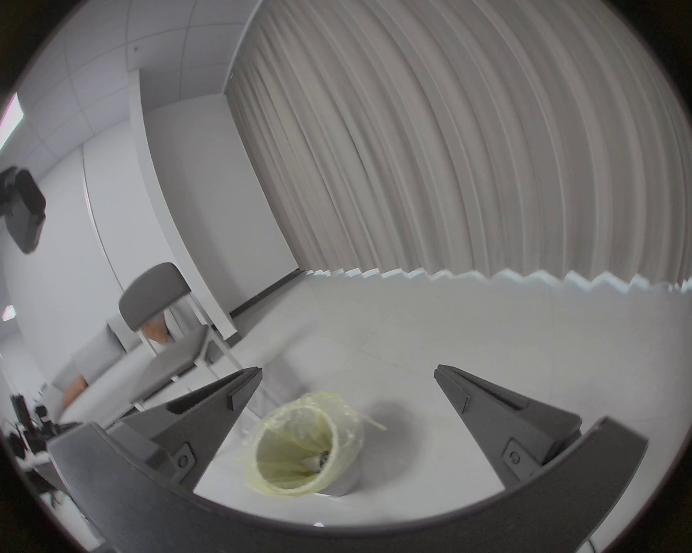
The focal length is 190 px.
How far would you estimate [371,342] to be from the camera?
0.90m

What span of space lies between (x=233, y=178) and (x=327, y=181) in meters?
1.45

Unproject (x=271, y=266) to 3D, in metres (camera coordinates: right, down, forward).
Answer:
(-0.952, -0.145, 2.327)

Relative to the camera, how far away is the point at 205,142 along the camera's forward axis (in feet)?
5.44

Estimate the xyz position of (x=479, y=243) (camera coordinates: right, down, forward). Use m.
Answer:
(0.717, -0.178, 0.854)

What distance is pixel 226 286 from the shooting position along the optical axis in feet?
6.54

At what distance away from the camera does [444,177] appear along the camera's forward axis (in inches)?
32.48

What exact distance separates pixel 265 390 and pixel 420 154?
150.7cm

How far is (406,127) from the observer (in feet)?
2.72

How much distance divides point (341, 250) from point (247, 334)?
1163 mm

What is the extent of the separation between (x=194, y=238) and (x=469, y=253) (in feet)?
8.39

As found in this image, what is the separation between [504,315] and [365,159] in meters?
1.16

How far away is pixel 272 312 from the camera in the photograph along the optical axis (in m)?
1.76

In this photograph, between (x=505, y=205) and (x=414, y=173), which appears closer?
(x=505, y=205)

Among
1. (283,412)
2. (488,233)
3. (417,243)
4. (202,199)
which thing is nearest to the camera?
(283,412)

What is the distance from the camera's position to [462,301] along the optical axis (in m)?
0.86

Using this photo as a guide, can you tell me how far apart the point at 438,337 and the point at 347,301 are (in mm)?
743

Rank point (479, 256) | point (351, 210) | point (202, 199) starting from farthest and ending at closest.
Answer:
point (202, 199), point (351, 210), point (479, 256)

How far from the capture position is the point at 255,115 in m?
1.52

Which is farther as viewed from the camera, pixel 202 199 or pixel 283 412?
pixel 202 199

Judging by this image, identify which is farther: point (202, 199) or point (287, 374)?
point (202, 199)

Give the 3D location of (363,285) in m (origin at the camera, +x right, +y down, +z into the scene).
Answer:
(0.150, 0.067, 1.510)

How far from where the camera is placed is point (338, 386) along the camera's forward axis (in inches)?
28.51
